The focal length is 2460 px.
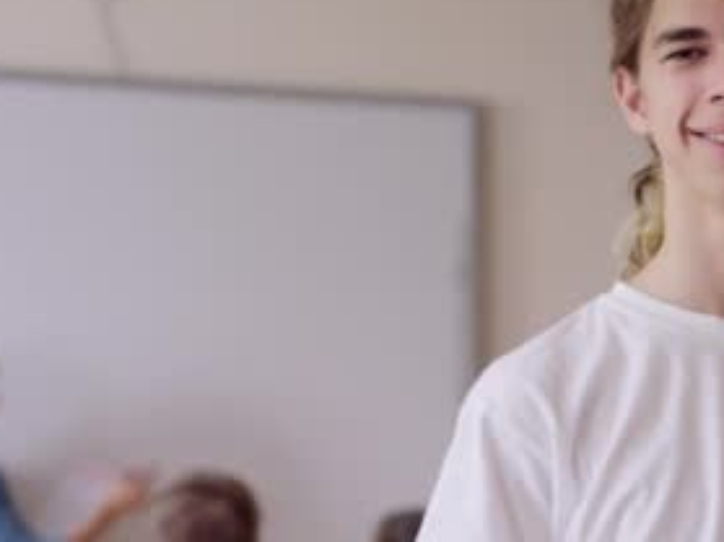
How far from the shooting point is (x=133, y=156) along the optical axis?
6126mm

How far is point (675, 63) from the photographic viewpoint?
160cm

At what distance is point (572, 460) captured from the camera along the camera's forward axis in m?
1.56

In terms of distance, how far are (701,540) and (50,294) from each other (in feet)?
15.1

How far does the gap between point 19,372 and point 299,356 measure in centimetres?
74

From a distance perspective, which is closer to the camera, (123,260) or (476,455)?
(476,455)

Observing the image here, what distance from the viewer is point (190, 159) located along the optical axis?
244 inches

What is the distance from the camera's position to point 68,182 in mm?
6053

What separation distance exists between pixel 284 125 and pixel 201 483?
2927mm

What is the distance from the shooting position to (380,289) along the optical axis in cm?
641

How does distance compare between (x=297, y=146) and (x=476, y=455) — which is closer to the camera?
(x=476, y=455)

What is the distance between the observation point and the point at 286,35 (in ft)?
20.9

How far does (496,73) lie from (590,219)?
48cm

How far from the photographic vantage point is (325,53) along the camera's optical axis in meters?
6.41

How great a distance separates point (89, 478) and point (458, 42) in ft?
5.03

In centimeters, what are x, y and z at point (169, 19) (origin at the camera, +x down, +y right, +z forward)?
(-63, -48, 622)

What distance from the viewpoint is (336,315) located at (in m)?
6.35

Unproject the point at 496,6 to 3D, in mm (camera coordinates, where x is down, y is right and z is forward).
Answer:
(-711, 362, 6613)

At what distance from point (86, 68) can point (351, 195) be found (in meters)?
0.76

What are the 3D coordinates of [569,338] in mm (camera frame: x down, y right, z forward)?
(44, 136, 1605)

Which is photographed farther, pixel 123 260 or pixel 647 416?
pixel 123 260
